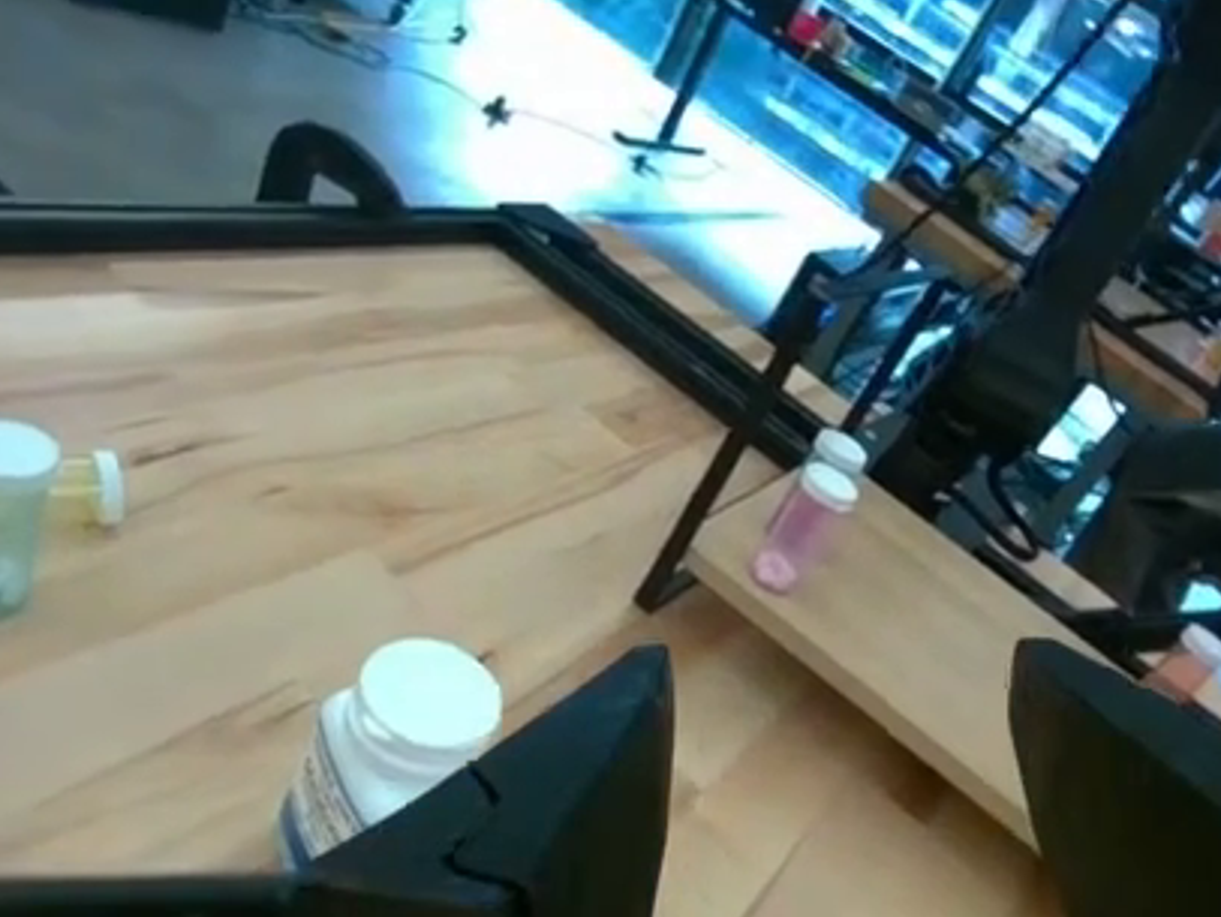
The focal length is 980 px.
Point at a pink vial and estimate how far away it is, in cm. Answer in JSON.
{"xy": [819, 503], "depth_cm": 44.0}
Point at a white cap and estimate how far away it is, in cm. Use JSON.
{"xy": [4, 458], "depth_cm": 28.2}
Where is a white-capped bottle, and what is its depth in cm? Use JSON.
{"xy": [404, 729], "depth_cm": 25.2}
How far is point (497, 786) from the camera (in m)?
0.071
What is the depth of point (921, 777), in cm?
48.6
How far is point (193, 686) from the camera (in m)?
0.326
